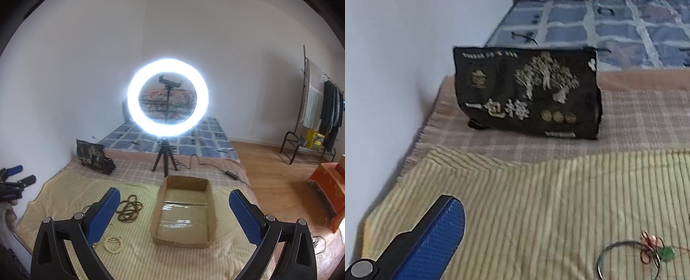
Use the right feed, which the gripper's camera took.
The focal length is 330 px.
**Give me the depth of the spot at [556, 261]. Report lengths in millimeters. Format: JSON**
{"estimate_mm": 359}

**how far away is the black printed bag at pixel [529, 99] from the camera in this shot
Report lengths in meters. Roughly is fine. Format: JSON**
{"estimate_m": 0.51}

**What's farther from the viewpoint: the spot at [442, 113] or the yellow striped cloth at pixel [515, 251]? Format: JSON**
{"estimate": "spot at [442, 113]"}

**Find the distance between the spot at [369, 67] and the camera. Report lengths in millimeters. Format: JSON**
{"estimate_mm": 446}

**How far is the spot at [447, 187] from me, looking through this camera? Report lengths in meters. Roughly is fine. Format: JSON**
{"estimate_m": 0.47}

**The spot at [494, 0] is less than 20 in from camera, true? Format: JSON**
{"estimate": false}

